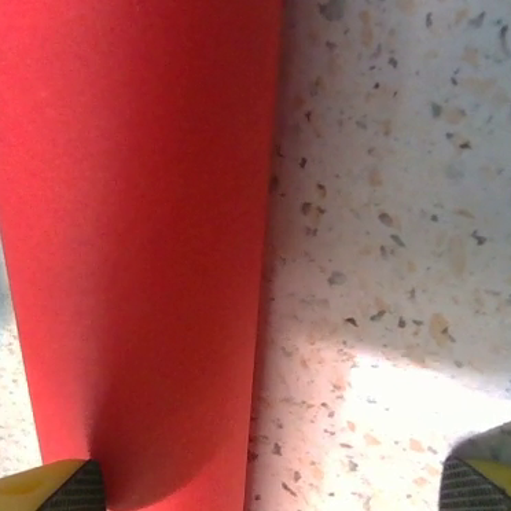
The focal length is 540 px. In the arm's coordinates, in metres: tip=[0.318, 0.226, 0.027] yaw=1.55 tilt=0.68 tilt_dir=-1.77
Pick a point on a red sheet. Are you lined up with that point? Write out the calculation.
Red sheet: at (124, 63)
Where the gripper would land if lowered vertically: (334, 432)
Error right in the picture ≈ -0.010 m
Error up in the picture ≈ 0.068 m
Picture right, in the arm's axes = (cos(yaw), sin(yaw)) = (cos(1.55), sin(1.55)) = (0.021, 1.000)
Picture up, in the arm's axes = (-sin(yaw), cos(yaw)) = (-1.000, 0.021)
Move = error right × picture right + error up × picture up = -0.010 × (0.021, 1.000) + 0.068 × (-1.000, 0.021) = (-0.068, -0.009) m
New position = tip + move = (0.318, 0.226) + (-0.068, -0.009) = (0.250, 0.217) m
Length of the move = √((-0.068)² + (-0.009)²) = 0.069 m
Lined up (within 0.02 m)? 0.069 ≥ 0.02, so no
